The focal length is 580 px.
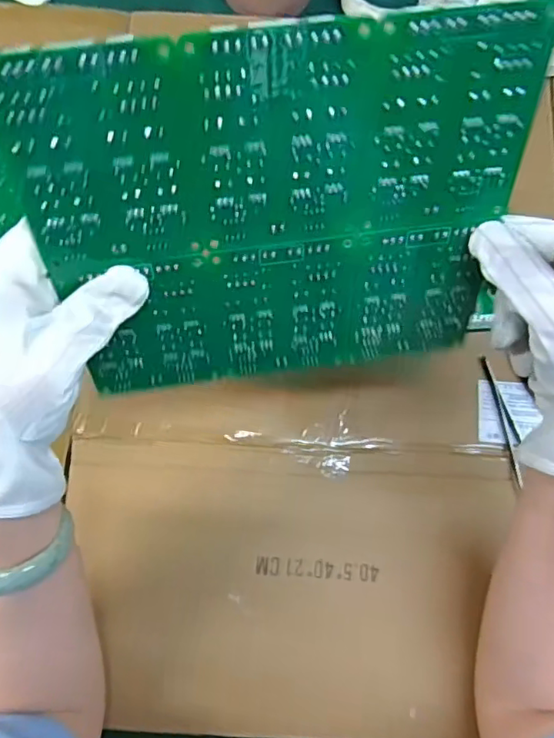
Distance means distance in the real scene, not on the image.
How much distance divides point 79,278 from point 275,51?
12.5cm

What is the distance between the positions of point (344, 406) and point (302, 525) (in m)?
0.10

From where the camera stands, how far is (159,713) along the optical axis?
0.37 metres

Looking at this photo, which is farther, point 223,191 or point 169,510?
point 169,510

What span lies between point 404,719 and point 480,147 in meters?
0.36

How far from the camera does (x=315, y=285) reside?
28.6 centimetres

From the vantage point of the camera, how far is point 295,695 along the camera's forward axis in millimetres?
390

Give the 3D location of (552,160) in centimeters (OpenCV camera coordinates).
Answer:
(24.4, -18.4, 51.9)

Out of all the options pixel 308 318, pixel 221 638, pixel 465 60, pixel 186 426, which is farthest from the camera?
pixel 186 426

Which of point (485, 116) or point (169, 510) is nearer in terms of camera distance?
point (485, 116)

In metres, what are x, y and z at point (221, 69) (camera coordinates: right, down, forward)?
(-0.020, -0.106, 0.207)

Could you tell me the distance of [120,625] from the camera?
0.39 metres

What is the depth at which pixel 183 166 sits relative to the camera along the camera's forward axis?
0.23 meters

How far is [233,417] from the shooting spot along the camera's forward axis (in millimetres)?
452

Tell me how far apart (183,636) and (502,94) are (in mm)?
370

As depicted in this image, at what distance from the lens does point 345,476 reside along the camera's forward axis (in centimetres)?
43.7

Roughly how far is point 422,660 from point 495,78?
36.4 cm

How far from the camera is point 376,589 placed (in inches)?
16.38

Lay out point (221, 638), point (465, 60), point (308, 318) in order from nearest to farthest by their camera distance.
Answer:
point (465, 60) < point (308, 318) < point (221, 638)

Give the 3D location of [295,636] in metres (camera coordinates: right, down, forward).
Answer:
(0.013, 0.191, 0.404)

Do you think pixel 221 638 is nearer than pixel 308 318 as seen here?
No

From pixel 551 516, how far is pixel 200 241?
0.23 m

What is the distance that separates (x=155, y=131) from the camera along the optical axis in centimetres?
21.8
